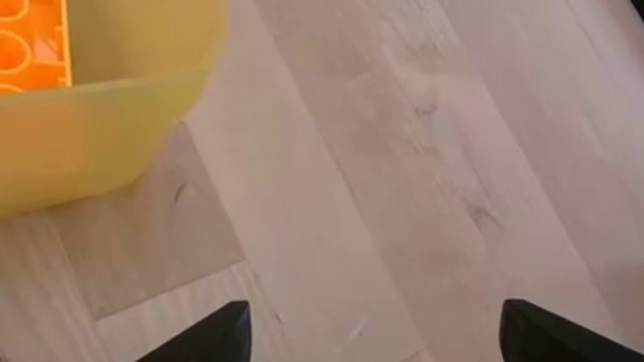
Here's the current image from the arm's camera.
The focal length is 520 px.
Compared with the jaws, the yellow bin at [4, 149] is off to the left.
